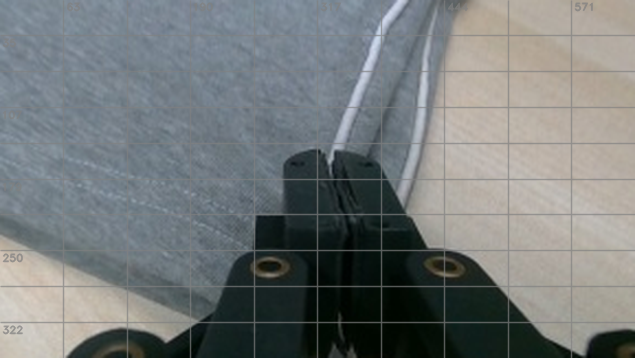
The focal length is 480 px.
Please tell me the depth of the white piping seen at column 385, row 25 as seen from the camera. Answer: 14.9 cm.
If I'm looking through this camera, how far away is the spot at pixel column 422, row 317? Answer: 6.6 cm.
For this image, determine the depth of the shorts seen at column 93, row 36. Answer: 14.3 cm.
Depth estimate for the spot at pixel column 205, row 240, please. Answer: 10.3 cm.
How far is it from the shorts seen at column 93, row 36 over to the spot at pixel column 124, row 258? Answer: 7.4 cm.
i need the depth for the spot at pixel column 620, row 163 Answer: 13.7 cm.
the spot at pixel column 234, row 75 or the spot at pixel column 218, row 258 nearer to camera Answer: The spot at pixel column 218, row 258.
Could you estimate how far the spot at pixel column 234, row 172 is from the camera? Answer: 11.6 cm.
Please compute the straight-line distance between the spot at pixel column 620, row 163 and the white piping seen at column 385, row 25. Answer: 7.7 cm.
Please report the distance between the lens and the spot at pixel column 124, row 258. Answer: 11.3 cm.
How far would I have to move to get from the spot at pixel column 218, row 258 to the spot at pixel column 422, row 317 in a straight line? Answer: 4.9 cm.
